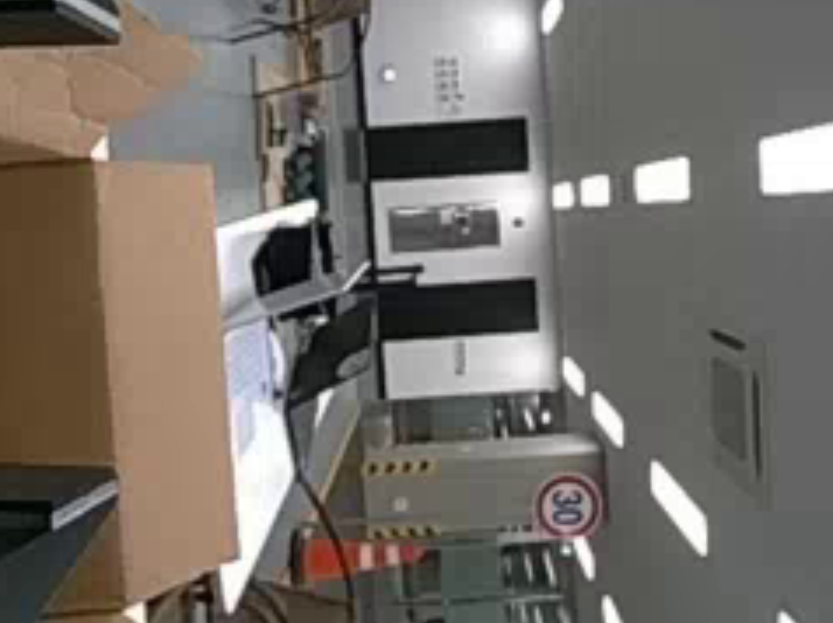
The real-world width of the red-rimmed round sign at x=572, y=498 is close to 46.6 cm.
